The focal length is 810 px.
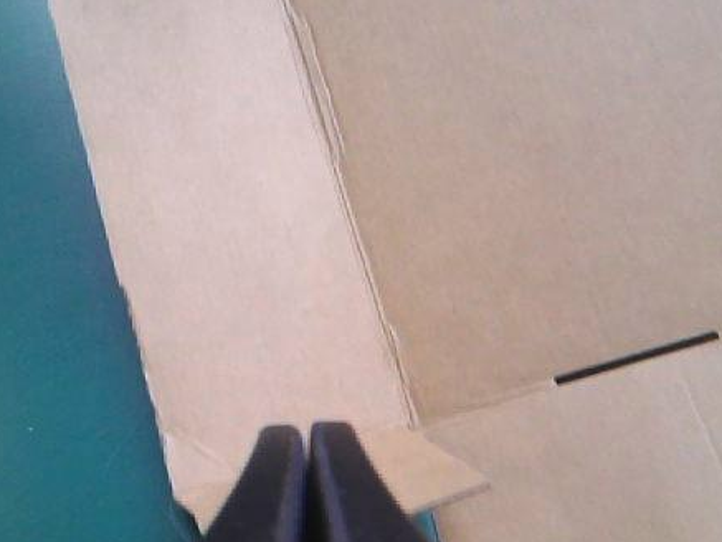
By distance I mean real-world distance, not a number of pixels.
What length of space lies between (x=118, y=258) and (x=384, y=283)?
11.9cm

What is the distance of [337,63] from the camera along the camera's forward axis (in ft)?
1.336

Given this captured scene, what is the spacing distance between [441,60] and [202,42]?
120mm

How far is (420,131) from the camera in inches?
15.38

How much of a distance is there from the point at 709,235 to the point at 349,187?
0.516ft

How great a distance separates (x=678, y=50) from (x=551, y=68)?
2.37 inches

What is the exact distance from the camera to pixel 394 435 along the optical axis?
33.3 cm

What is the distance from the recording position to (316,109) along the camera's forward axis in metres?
0.398

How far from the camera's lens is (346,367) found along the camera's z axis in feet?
1.128

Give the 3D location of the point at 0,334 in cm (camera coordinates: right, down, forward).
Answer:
(-15.5, 2.8, 34.4)

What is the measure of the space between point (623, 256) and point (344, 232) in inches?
4.77

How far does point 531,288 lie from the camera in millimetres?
360

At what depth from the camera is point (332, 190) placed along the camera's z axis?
380 mm

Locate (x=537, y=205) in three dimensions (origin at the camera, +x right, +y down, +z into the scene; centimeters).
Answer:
(7.9, -2.9, 37.5)

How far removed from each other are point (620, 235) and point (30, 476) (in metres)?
0.268

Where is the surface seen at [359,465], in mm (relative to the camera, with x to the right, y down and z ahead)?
(0, 24, 102)

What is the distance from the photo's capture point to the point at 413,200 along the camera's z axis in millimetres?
377

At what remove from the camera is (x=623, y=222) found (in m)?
0.371
